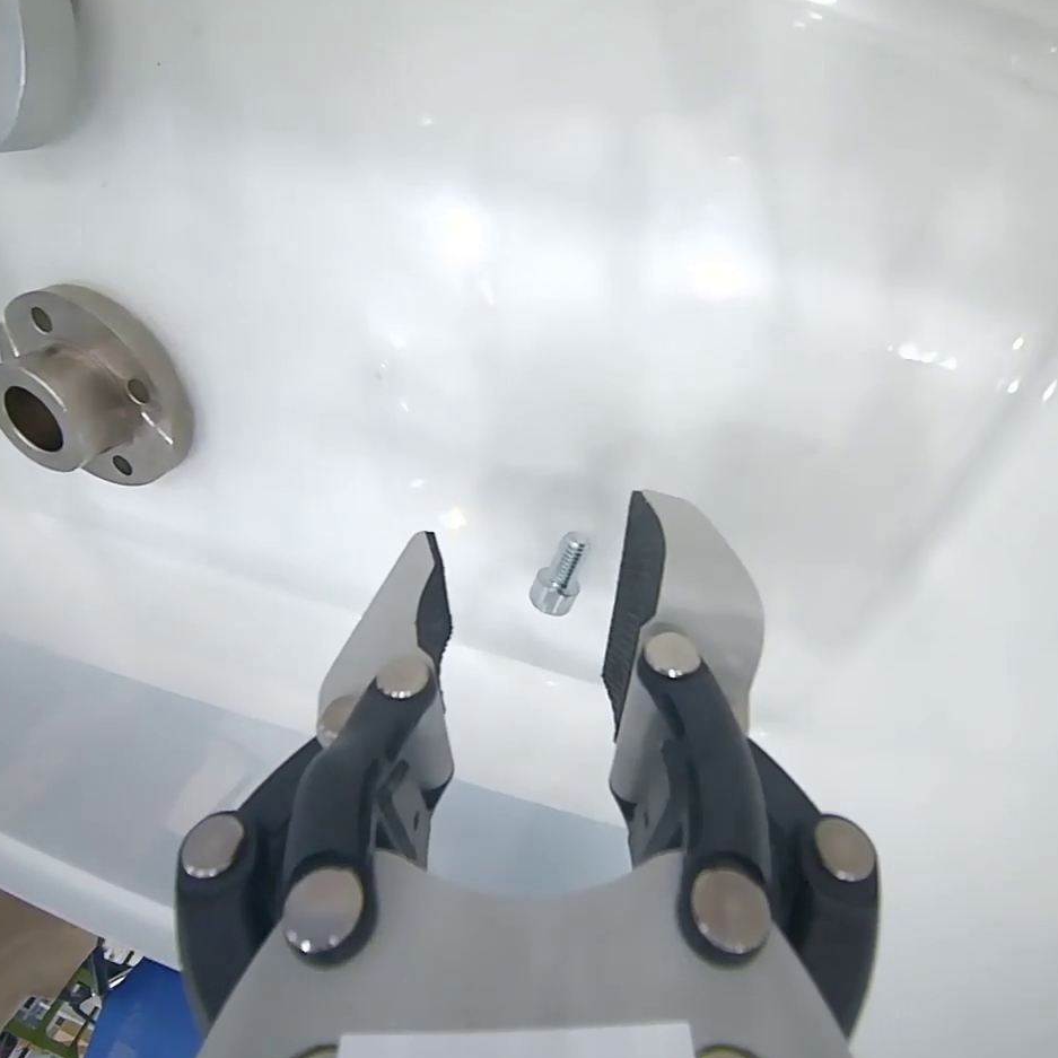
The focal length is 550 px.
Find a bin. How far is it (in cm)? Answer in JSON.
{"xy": [864, 199], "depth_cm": 9.8}
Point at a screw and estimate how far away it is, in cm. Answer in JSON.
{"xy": [560, 575], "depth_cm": 16.2}
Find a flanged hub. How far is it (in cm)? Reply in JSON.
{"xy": [88, 384], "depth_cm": 13.9}
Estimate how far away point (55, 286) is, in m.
0.141
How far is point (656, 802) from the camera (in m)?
0.079
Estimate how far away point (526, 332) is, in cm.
12.7
